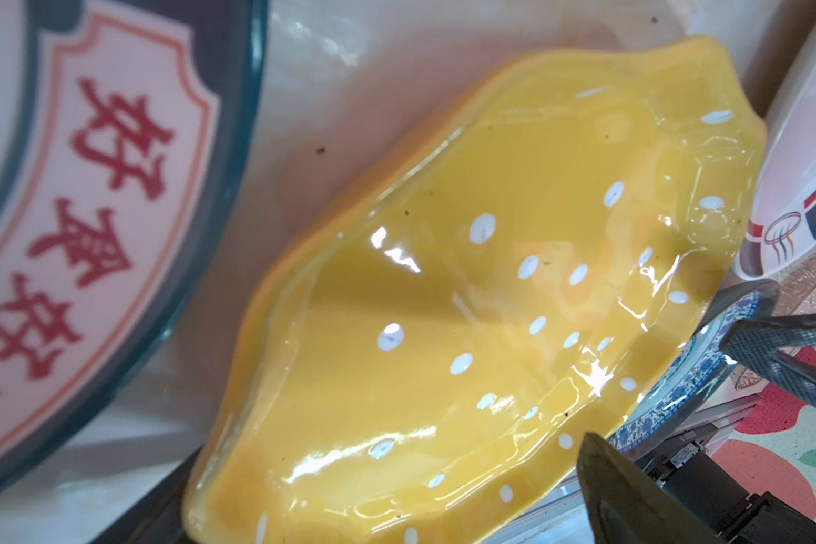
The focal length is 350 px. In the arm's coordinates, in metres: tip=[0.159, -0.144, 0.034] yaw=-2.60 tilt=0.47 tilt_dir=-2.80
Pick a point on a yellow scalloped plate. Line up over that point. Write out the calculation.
Yellow scalloped plate: pixel (472, 319)
Going straight down, the gripper lands at: (378, 399)
Error right in the picture ~ 0.032 m
Error up in the picture ~ 0.018 m
Picture right, in the arm's axes = (cos(yaw), sin(yaw)) = (cos(-2.60), sin(-2.60)) = (-0.857, -0.516)
Picture up, in the arm's axes = (-sin(yaw), cos(yaw)) = (0.516, -0.857)
Move = error right * picture right + error up * picture up = 0.032 * (-0.857, -0.516) + 0.018 * (0.516, -0.857) = (-0.018, -0.032) m
New position = tip + move = (0.159, -0.144) + (-0.018, -0.032) = (0.141, -0.176) m
Distance to move = sqrt((-0.018)**2 + (-0.032)**2) = 0.037 m
Lined up before the move (within 0.02 m)? 0.037 >= 0.02, so no
